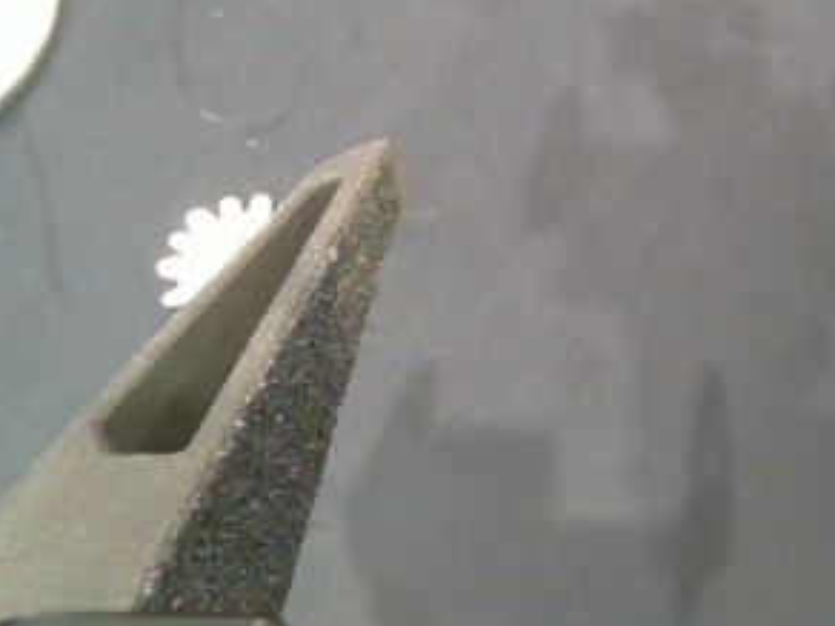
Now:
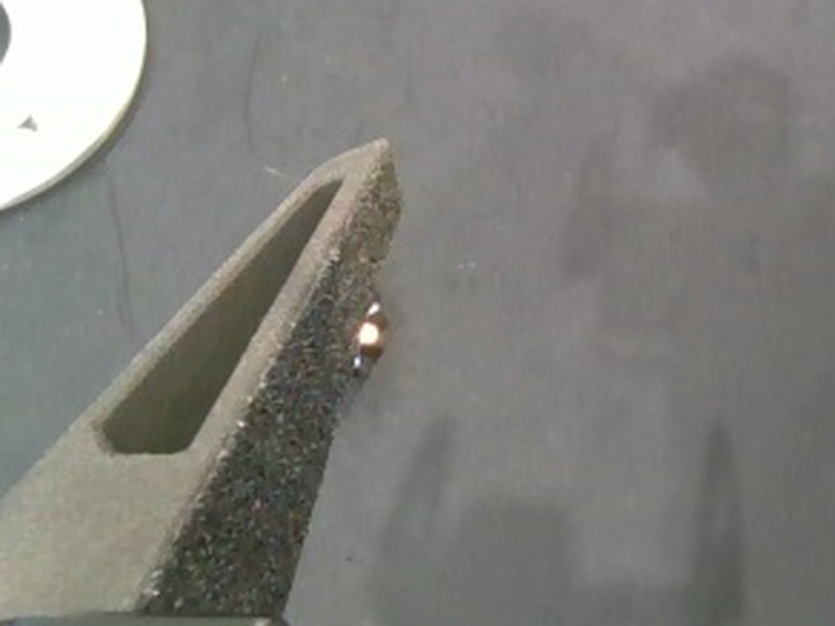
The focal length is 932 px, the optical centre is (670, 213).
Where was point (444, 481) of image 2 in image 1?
[410, 441]
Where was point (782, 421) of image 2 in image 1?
[762, 368]
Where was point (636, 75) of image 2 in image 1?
[601, 5]
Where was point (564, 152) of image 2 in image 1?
[527, 90]
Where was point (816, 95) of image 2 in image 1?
[793, 24]
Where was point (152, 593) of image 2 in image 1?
on the gripper
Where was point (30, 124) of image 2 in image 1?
out of view
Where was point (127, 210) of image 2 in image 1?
[50, 161]
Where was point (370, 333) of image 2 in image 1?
hidden
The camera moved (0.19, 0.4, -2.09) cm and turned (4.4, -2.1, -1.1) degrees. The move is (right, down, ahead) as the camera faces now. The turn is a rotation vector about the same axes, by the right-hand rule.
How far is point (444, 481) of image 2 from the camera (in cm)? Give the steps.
Match in image 1: (410, 441)
Lens distortion: small
With the camera's turn undone = (410, 441) rotated by (-4.4, 2.1, 1.1) degrees = (436, 511)
Disparity in y = 511 - 481 = 30 px
Pixels from centre = 511 - 213 = 298 px
Depth = (focal length × move down - pixels from centre × move ahead) / disparity = (932 × 0.4 - 298 × (-2.09)) / 30 = (372.8 - (-622.82)) / 30 = 995.62 / 30 = 33.2 cm
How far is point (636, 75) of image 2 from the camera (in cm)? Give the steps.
Match in image 1: (601, 5)
Lens distortion: small
With the camera's turn undone = (601, 5) rotated by (-4.4, 2.1, 1.1) degrees = (639, 78)
Disparity in x = 639 - 636 = 3 px, too small to triangulate
Depth ≈ 39.3 cm
